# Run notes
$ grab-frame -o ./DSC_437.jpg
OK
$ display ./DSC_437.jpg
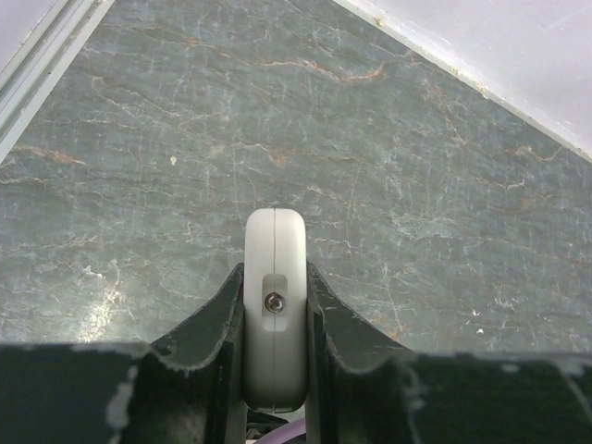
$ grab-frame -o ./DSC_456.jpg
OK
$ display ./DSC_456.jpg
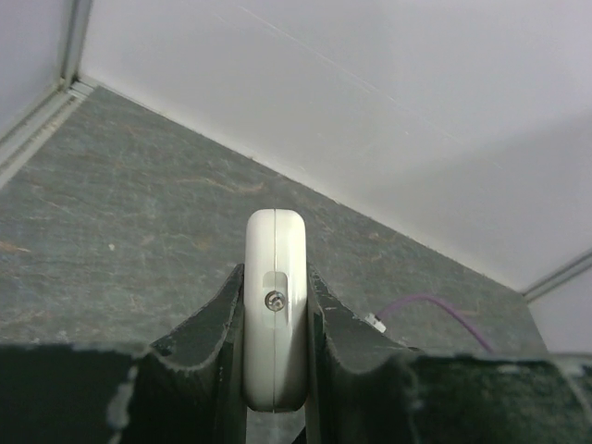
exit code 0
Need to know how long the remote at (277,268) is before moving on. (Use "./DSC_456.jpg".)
5 cm.
